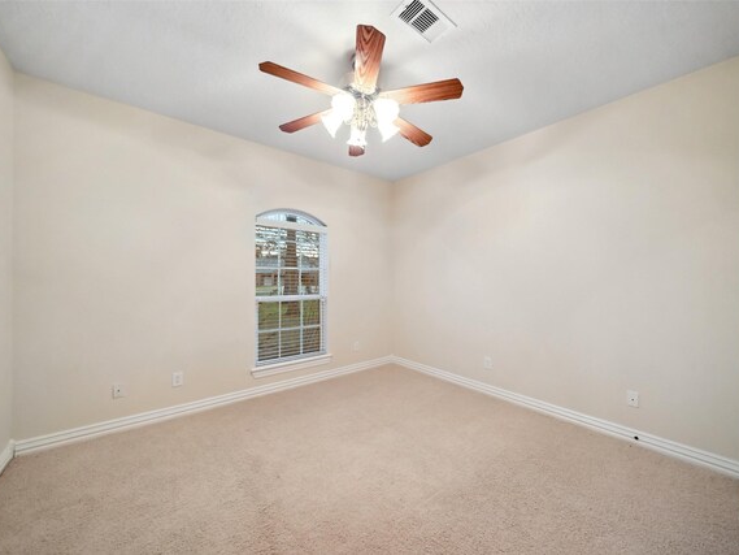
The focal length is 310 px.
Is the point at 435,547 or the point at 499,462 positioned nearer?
the point at 435,547

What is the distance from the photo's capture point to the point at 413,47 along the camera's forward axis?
189cm

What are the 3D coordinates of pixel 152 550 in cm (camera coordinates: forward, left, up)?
(147, 99, -125)

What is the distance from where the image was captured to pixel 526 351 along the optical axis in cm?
302

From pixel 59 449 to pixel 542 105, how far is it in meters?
4.49

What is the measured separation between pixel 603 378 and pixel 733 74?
223 centimetres

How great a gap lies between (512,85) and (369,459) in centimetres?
286

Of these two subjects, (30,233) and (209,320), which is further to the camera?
(209,320)

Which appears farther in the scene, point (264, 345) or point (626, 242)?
point (264, 345)

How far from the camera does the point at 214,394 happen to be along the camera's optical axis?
10.2 feet

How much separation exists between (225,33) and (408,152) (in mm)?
2106

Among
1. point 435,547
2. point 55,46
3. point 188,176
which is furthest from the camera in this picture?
point 188,176

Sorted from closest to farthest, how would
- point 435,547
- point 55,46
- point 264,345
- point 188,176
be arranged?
point 435,547, point 55,46, point 188,176, point 264,345

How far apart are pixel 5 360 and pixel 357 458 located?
95.5 inches

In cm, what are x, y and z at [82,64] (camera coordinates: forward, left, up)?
(217, 192, 143)

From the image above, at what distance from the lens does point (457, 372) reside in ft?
12.0

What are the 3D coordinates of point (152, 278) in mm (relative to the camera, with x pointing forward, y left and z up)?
(2789, 1877, -11)

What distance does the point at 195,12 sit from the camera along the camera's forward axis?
1716 millimetres

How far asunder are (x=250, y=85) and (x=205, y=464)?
268cm

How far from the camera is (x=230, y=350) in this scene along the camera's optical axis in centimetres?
320

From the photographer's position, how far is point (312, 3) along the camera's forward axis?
1.63 m

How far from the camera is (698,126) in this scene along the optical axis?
2055 millimetres

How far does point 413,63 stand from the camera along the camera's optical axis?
2019 millimetres
